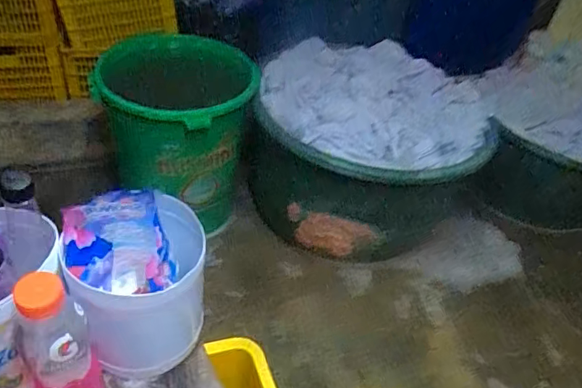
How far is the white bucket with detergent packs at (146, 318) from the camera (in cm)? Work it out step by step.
Edges: (156, 190), (156, 376)
Physical size: about 21.1 cm
Size in pixels = 376 - 190 = 186 px
Focal length: about 490 px
Distance from the camera = focal length * physical size / size in pixels = 490 * 21.1 / 186 = 55.6 cm
